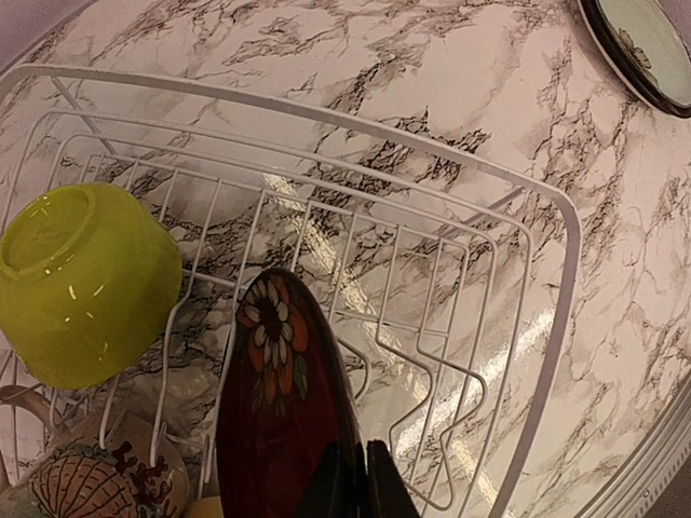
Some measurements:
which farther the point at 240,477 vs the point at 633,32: the point at 633,32
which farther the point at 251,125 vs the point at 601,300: the point at 601,300
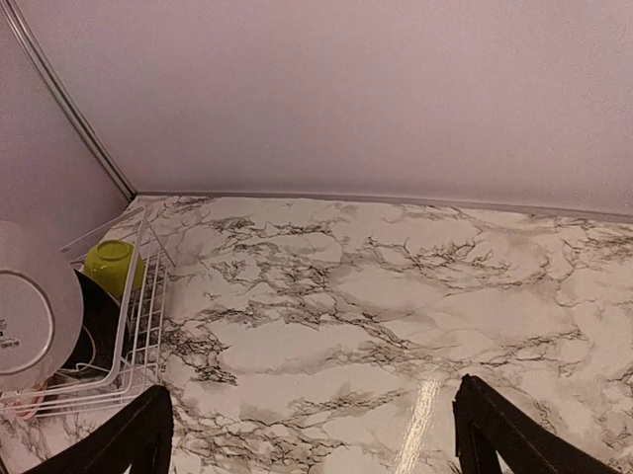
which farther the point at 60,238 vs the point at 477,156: the point at 60,238
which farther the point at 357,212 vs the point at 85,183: the point at 85,183
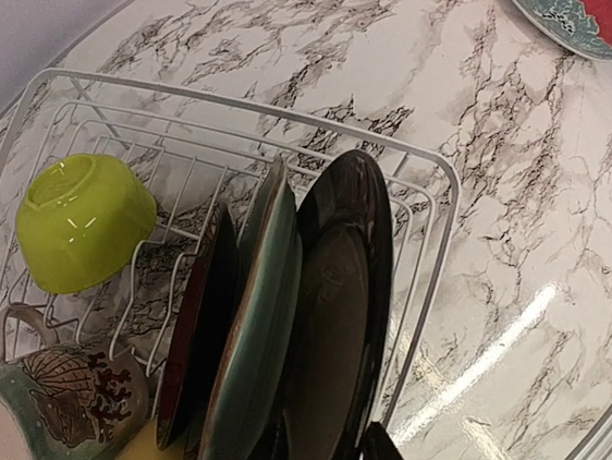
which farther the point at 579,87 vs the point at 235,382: the point at 579,87
